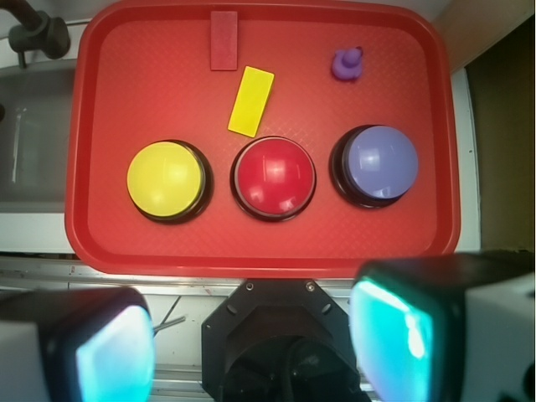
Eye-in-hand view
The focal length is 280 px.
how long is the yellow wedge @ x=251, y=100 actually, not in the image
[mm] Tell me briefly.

around 67mm

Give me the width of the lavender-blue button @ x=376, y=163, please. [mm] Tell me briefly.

Around 75mm across.

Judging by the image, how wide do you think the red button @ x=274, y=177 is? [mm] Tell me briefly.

Looks like 80mm.

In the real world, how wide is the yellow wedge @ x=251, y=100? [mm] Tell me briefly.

The yellow wedge @ x=251, y=100: about 31mm.

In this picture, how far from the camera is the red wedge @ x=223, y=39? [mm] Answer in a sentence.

It's 295mm away.

